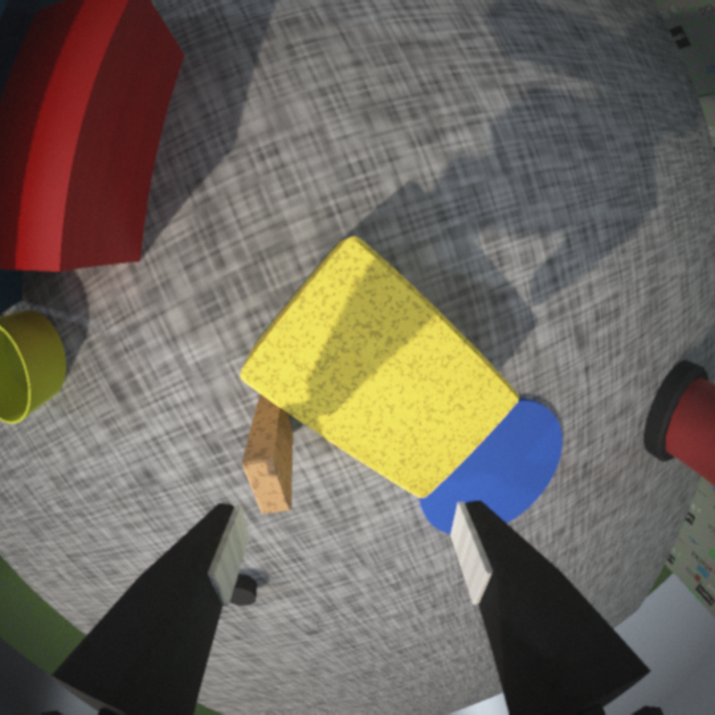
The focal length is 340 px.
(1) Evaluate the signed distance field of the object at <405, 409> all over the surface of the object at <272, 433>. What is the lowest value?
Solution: 0.008 m
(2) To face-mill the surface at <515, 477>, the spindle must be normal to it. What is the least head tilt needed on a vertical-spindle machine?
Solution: 0°
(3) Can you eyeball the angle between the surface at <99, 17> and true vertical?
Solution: 90°
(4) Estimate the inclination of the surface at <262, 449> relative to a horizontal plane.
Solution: 90°
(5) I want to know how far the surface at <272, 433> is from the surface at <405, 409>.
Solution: 0.049 m
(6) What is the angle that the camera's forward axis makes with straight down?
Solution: 19°
